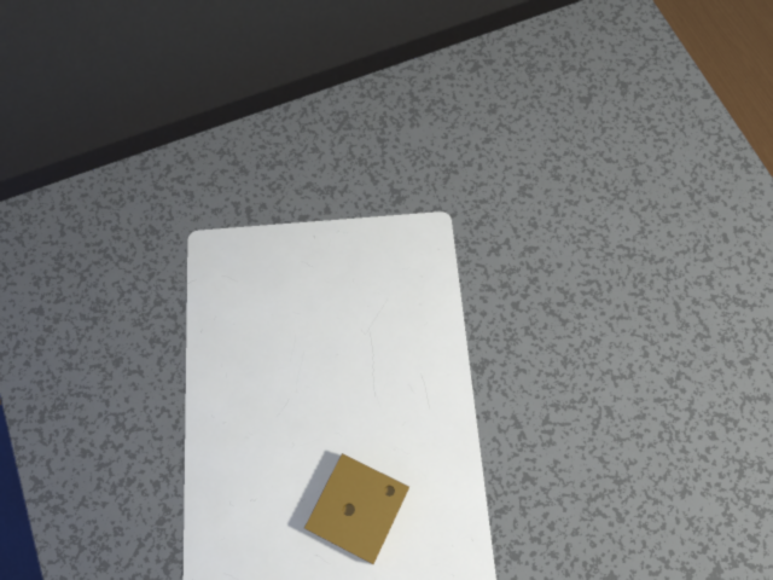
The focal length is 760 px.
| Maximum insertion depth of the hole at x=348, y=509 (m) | 0.01 |
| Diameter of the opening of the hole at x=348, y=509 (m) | 0.01 |
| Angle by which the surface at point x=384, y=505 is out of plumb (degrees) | 90 |
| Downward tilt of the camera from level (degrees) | 69 |
